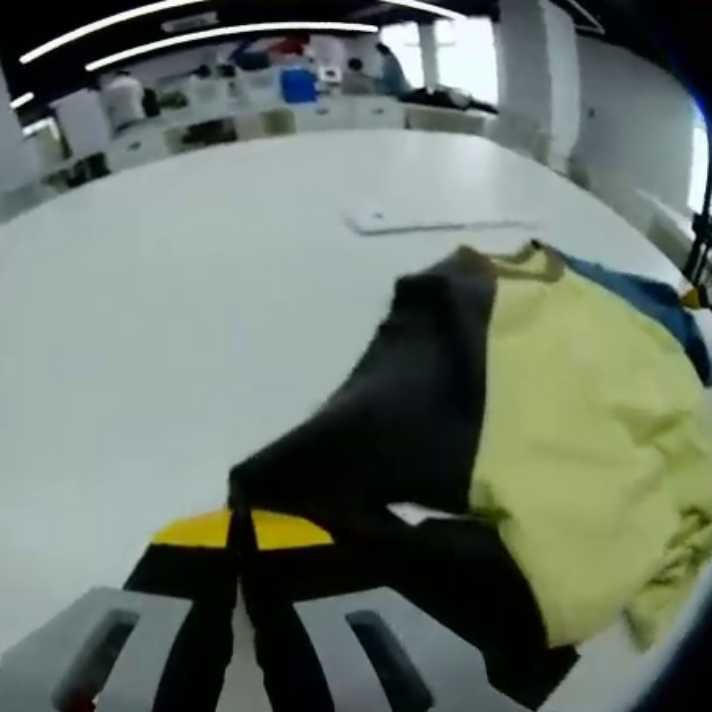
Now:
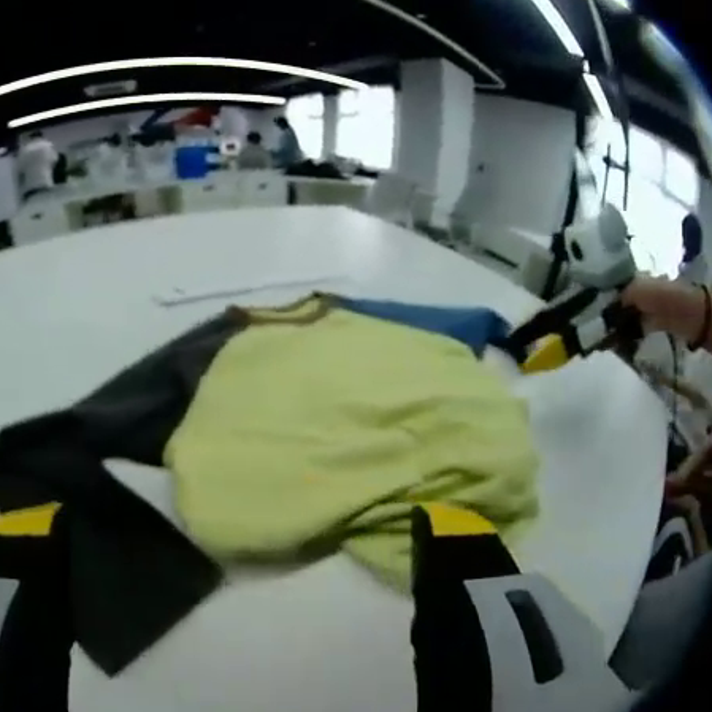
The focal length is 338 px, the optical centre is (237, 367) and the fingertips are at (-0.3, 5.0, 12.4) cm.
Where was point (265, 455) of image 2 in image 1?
[576, 487]
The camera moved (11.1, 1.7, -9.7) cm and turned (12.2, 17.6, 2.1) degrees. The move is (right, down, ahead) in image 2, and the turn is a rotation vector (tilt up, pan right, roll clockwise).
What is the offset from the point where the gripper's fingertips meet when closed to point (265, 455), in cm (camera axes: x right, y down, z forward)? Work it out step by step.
In image 1: (576, 487)
Lens distortion: too large to triangulate
Depth by eye ≈ 21.6 cm
Right of the camera ≈ 1.8 cm
Down from the camera ≈ 5.8 cm
Offset = (right, down, depth) - fingertips = (1.8, 5.8, 21.6) - (-0.3, 5.0, 12.4) = (2.1, 0.8, 9.2) cm
If I closed now, would that point be between the fingertips? no
